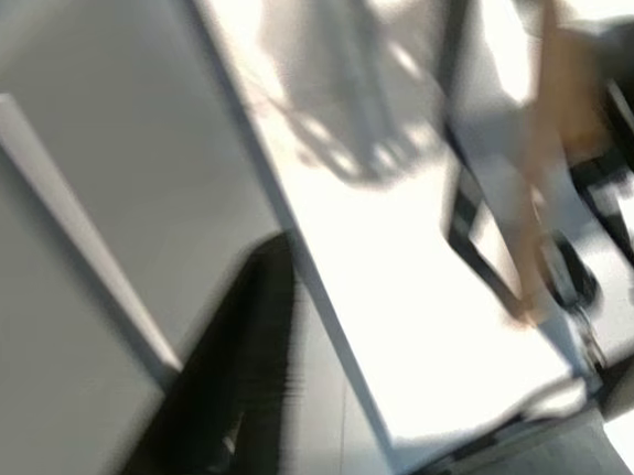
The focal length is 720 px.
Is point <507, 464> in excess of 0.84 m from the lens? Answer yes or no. No.
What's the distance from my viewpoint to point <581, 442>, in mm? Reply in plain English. The z-distance from the camera to point <581, 442> is 380 mm.
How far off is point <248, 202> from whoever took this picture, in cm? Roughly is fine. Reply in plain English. Point <248, 202> lies at roughly 82 cm from the camera.
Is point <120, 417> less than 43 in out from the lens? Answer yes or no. Yes.
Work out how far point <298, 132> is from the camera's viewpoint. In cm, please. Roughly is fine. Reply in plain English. Measured from the camera, point <298, 132> is 88 cm away.
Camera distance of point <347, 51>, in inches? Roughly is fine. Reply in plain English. From the viewpoint of this photo, point <347, 51> is 32 in away.
